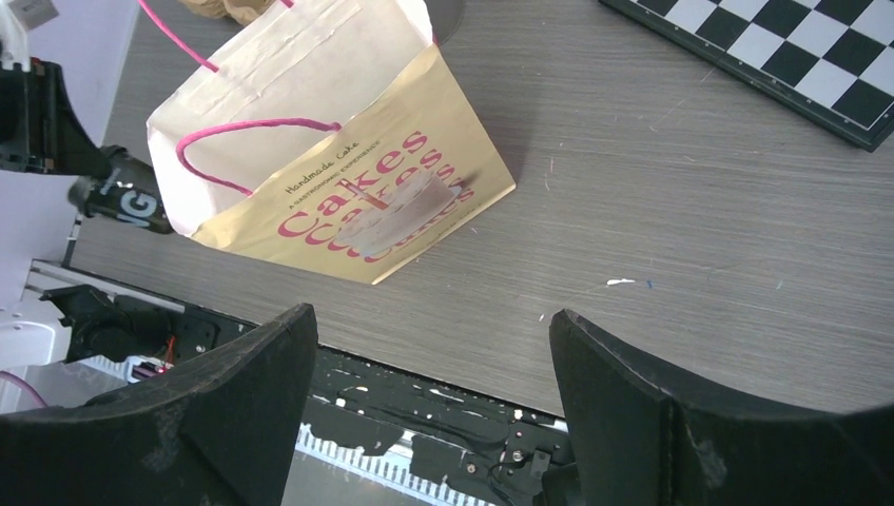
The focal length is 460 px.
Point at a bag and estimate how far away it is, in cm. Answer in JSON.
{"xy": [330, 194], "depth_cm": 33.1}
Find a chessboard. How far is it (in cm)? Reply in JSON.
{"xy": [805, 47], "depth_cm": 43.0}
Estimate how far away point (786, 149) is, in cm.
44.2
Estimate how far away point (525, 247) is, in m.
0.510
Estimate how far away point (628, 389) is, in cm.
8.7
